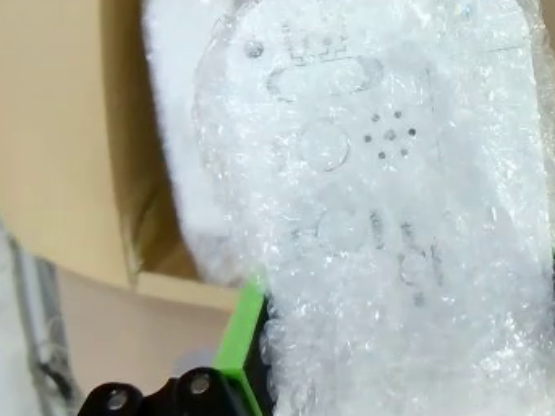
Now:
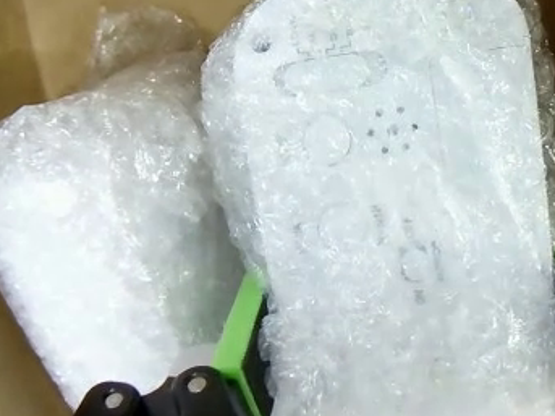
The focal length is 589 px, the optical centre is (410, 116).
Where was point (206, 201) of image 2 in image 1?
hidden
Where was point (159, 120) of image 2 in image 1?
out of view
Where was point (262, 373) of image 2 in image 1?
on the gripper
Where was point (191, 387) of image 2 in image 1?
on the gripper
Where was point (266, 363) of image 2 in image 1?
on the gripper
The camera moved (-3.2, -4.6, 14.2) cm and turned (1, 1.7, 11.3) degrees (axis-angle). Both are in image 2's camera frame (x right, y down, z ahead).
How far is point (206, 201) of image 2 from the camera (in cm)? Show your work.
In image 1: hidden, so can't triangulate
Estimated depth ≈ 13.5 cm
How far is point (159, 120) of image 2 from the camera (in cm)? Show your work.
In image 1: out of view, so can't triangulate
Estimated depth ≈ 12.7 cm
